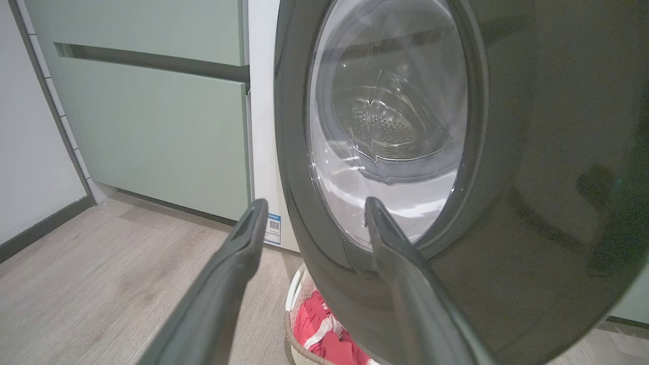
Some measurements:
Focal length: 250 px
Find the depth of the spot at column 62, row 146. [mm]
715 millimeters

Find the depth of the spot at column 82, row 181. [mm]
797 millimeters

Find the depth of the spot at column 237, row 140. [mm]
570 millimeters

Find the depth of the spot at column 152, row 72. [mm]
535 millimeters

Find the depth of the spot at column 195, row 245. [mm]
752 millimeters

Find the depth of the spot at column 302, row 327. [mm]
493 millimeters

